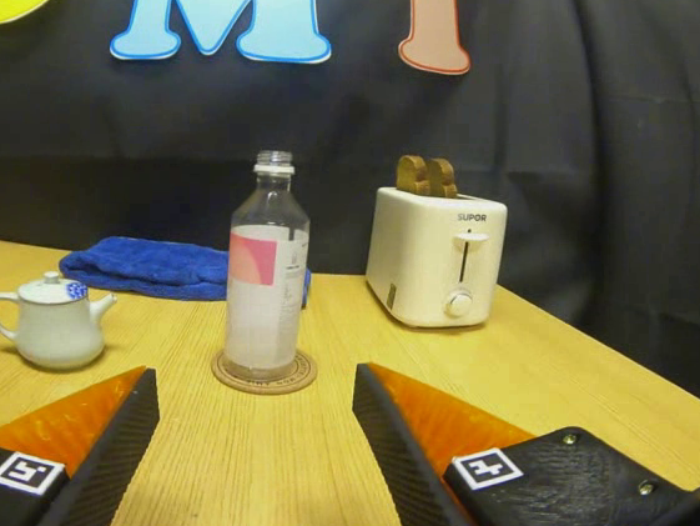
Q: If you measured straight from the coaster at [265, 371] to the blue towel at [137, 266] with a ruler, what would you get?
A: Best guess: 269 millimeters.
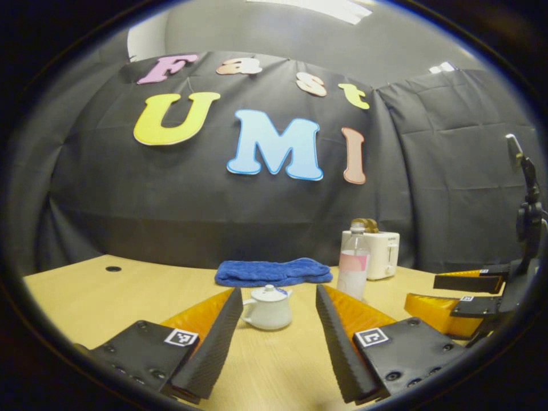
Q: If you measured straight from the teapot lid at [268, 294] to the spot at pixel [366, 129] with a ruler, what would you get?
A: Best guess: 1003 millimeters.
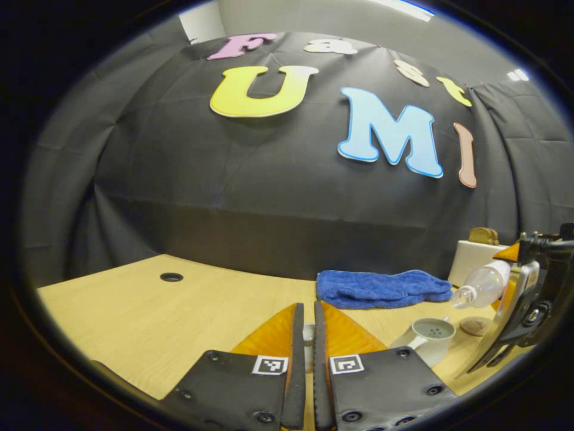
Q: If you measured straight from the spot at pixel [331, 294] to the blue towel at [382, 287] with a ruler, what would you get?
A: Best guess: 141 millimeters.
